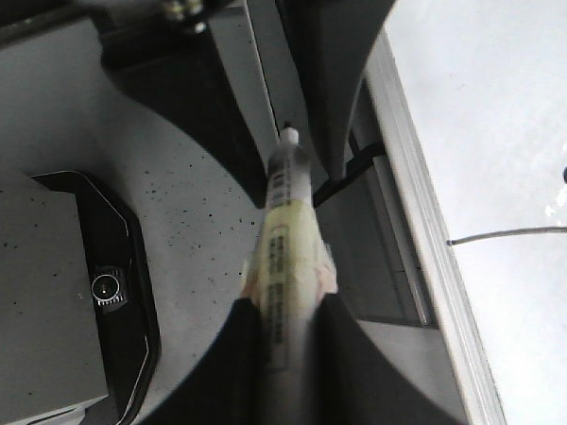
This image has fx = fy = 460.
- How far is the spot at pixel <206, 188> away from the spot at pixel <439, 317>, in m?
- 0.882 meters
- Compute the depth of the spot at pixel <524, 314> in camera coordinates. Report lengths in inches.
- 9.9 inches
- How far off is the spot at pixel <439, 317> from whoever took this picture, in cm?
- 27.5 centimeters
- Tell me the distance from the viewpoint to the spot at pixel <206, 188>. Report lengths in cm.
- 110.4 centimeters
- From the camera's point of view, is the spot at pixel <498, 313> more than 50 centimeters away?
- no
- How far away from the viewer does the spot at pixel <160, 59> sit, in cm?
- 10.0 centimeters
